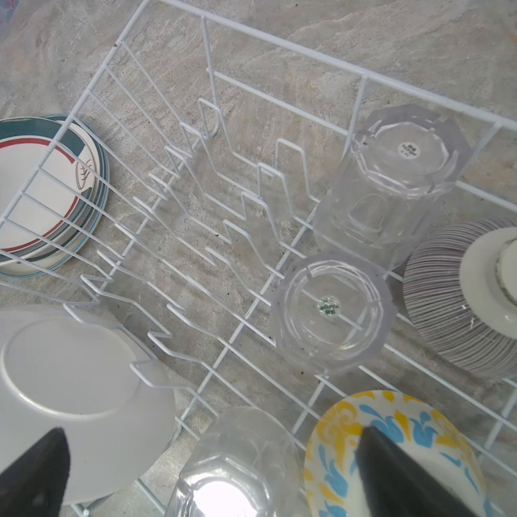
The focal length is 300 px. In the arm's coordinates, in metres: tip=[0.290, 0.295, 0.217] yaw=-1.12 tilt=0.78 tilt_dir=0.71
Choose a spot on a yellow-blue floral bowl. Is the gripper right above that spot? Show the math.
Yellow-blue floral bowl: at (427, 437)
Spot straight below the gripper: (265, 391)
Offset right in the image ≈ 0.106 m
Offset up in the image ≈ -0.020 m
Image right, in the arm's axes = (cos(yaw), sin(yaw)) = (cos(-1.12), sin(-1.12)) = (0.436, -0.900)
Image up, in the arm's axes = (-sin(yaw), cos(yaw)) = (0.900, 0.436)
Move = offset right * image right + offset up * image up = 0.106 * (0.436, -0.900) + (-0.020) * (0.900, 0.436) = (0.028, -0.104) m
Goal = tip + move = (0.290, 0.295) + (0.028, -0.104) = (0.318, 0.191) m
Length of the move = sqrt(0.028^2 + (-0.104)^2) = 0.108 m
Lined up (within 0.02 m)? 0.108 >= 0.02, so no
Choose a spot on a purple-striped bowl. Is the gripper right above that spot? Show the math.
Purple-striped bowl: at (498, 301)
Spot straight below the gripper: (265, 391)
Offset right in the image ≈ 0.153 m
Offset up in the image ≈ 0.056 m
Image right, in the arm's axes = (cos(yaw), sin(yaw)) = (cos(-1.12), sin(-1.12)) = (0.436, -0.900)
Image up, in the arm's axes = (-sin(yaw), cos(yaw)) = (0.900, 0.436)
Move = offset right * image right + offset up * image up = 0.153 * (0.436, -0.900) + 0.056 * (0.900, 0.436) = (0.117, -0.113) m
Goal = tip + move = (0.290, 0.295) + (0.117, -0.113) = (0.407, 0.182) m
Length of the move = sqrt(0.117^2 + (-0.113)^2) = 0.163 m
Lined up (within 0.02 m)? 0.163 >= 0.02, so no
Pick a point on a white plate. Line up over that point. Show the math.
White plate: at (27, 390)
Spot straight below the gripper: (265, 391)
Offset right in the image ≈ -0.137 m
Offset up in the image ≈ 0.009 m
Image right, in the arm's axes = (cos(yaw), sin(yaw)) = (cos(-1.12), sin(-1.12)) = (0.436, -0.900)
Image up, in the arm's axes = (-sin(yaw), cos(yaw)) = (0.900, 0.436)
Move = offset right * image right + offset up * image up = -0.137 * (0.436, -0.900) + 0.009 * (0.900, 0.436) = (-0.052, 0.127) m
Goal = tip + move = (0.290, 0.295) + (-0.052, 0.127) = (0.238, 0.422) m
Length of the move = sqrt((-0.052)^2 + 0.127^2) = 0.137 m
Lined up to begin with (within 0.02 m)? 0.137 >= 0.02, so no
